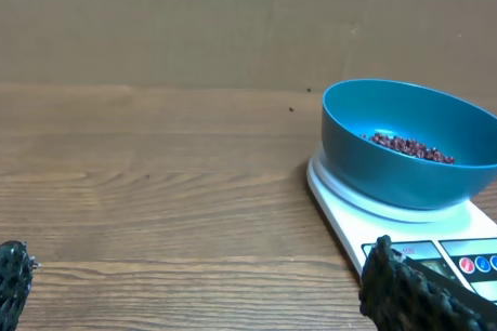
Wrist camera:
Compute the distance from the fingertips to the white scale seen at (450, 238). Measure in centimeters. Roughly is fine. Spell it out.
Answer:
thirty-one centimetres
Compute the distance from the fingertips to the blue bowl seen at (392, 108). Measure in centimeters. Roughly is fine. Spell it out.
Answer:
thirty-eight centimetres
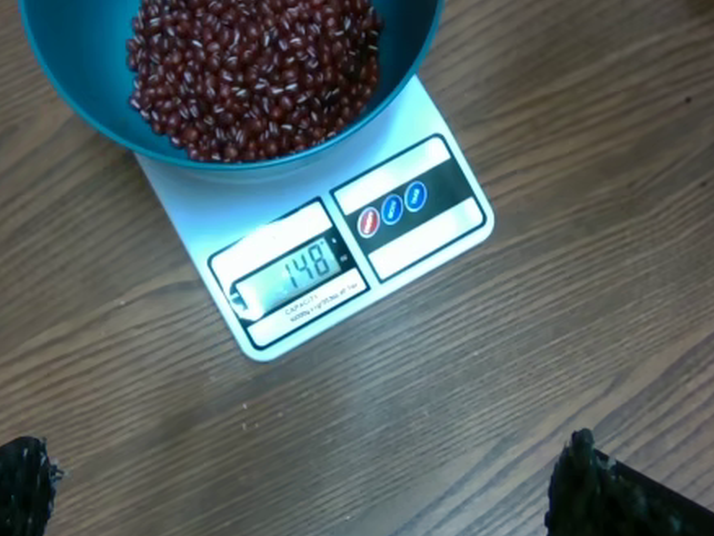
Compute the distance from the fingertips to the white scale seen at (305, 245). Measure in centimeters. Roughly is fine. Spell it out.
Answer:
nineteen centimetres
Compute the distance from the fingertips to the blue bowl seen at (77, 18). Measure in centimeters. Roughly is fine. Spell it out.
Answer:
twenty-two centimetres
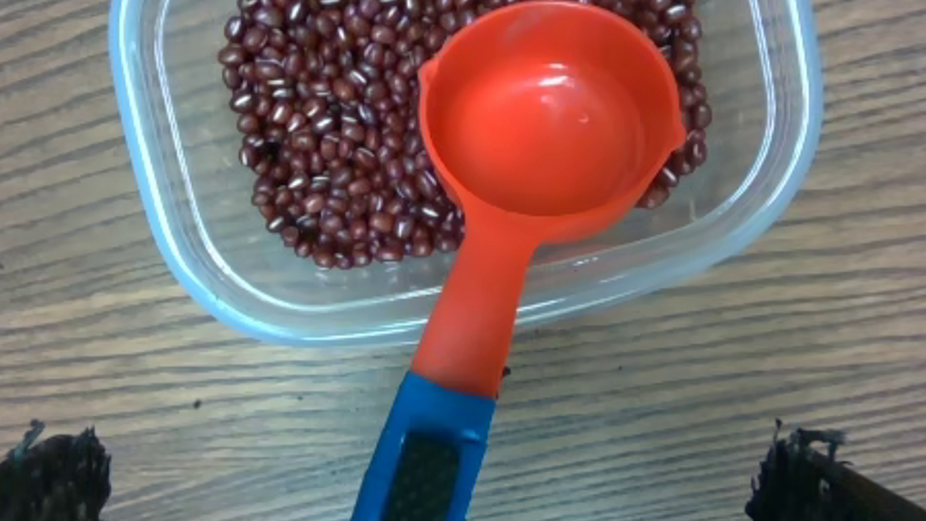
Compute the distance from the fingertips to the orange scoop. Measure in centimeters. Roughly is fine. Spell it out.
Answer:
twelve centimetres
